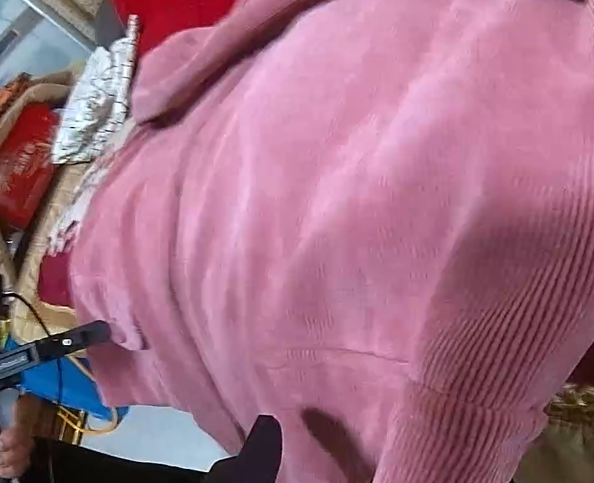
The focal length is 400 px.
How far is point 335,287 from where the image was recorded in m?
0.11

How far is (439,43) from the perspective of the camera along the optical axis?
4.49 inches

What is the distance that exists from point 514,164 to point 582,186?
0.02 meters

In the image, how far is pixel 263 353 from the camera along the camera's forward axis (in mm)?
137

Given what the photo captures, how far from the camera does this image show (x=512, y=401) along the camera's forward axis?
63 millimetres

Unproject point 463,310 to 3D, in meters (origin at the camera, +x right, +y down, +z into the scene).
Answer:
(0.032, 0.013, 0.071)

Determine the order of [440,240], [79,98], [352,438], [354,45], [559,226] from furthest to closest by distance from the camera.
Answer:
[79,98], [354,45], [352,438], [440,240], [559,226]

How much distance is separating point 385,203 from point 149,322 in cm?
16.3

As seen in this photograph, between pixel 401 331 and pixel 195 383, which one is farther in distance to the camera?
pixel 195 383

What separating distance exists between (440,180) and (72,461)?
0.38 meters

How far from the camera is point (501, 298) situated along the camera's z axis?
0.07 meters

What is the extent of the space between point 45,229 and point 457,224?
3.098ft

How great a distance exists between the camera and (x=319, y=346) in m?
0.12

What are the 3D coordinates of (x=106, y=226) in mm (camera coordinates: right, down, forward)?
(-141, -17, 267)

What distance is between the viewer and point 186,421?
32.44 inches

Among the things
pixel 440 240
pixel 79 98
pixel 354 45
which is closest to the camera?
pixel 440 240

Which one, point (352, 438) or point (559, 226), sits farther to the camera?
point (352, 438)

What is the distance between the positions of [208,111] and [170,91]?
7.2 centimetres

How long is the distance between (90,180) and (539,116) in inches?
26.76

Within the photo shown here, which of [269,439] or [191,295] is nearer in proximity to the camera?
[269,439]

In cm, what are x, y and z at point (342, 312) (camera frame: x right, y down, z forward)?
(1.3, 2.0, 11.0)

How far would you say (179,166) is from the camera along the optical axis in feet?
0.65

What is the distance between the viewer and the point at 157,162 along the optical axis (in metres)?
0.25
